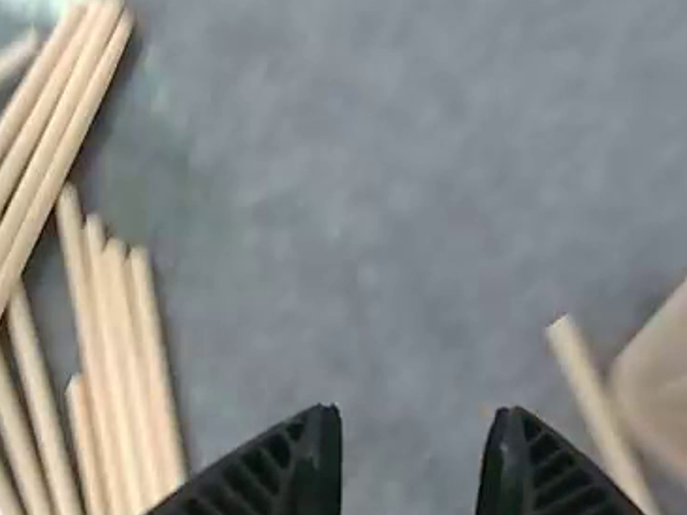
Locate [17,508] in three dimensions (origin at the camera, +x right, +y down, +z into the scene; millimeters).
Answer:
(-96, 74, 256)

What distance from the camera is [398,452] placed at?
25.6 cm

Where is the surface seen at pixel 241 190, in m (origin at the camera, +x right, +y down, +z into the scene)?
(-0.033, -0.021, 0.279)

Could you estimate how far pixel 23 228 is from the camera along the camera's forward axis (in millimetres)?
270

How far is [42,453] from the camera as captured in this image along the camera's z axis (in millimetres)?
258

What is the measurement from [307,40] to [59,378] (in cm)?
13.6

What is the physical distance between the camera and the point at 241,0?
0.973ft

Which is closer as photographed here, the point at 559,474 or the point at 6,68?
the point at 559,474

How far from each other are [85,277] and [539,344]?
14.3 centimetres

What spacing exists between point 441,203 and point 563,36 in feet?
0.238

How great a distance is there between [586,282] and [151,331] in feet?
0.448

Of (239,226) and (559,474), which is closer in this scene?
(559,474)

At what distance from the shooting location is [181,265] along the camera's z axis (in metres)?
0.274

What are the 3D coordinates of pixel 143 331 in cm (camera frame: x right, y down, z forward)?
(-6.1, 2.3, 26.4)

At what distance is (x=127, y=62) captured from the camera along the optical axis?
292 millimetres

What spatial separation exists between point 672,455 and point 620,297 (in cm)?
5.4

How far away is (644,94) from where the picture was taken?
280 millimetres

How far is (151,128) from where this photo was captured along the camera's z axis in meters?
0.286

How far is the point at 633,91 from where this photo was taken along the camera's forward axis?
28.0 centimetres

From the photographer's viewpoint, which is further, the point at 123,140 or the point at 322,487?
the point at 123,140

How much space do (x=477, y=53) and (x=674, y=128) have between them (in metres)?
0.070
